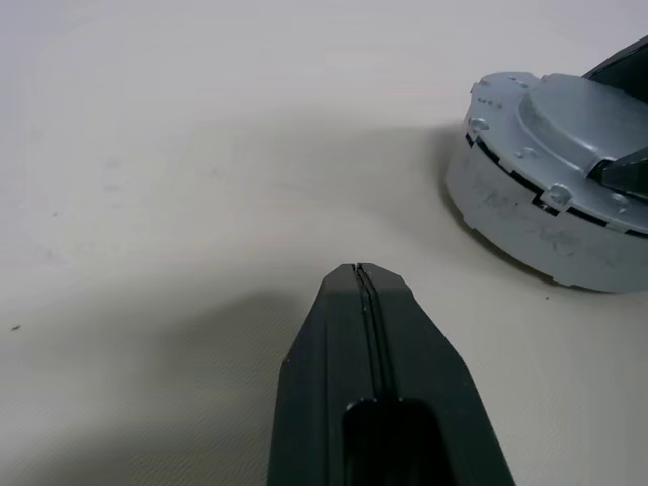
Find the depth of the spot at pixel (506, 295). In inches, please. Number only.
5.2
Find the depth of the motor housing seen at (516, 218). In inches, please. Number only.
4.8
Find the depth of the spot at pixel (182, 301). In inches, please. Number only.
4.3
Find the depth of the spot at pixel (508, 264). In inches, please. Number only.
5.6
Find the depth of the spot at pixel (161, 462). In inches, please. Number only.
3.2
